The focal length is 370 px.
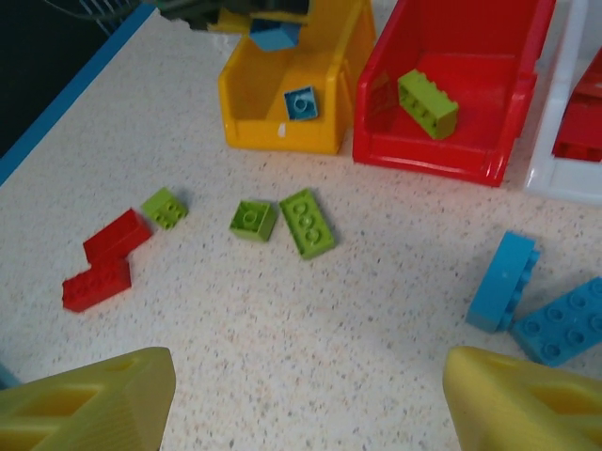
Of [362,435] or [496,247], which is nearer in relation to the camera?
[362,435]

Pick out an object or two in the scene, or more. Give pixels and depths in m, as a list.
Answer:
- loose blue lego [503, 280]: 0.236 m

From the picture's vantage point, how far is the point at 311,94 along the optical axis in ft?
1.233

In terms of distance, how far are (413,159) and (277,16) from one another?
5.75 inches

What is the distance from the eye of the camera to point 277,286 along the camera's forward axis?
31.8 cm

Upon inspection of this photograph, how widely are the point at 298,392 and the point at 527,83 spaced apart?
26.9 centimetres

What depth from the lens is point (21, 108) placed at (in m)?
0.585

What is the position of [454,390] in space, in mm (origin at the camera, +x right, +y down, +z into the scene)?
(37, 39, 88)

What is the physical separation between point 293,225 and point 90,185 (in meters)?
0.294

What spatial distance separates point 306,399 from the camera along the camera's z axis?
0.877ft

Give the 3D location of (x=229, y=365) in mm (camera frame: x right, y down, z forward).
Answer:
(-58, 111, 297)

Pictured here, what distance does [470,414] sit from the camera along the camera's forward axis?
0.264ft

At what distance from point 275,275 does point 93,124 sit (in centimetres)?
39.6

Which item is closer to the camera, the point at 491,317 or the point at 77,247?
the point at 491,317

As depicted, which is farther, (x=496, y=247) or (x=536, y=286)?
(x=496, y=247)

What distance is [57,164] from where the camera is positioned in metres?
0.506

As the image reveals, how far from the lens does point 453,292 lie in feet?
0.892

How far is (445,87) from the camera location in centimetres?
36.2
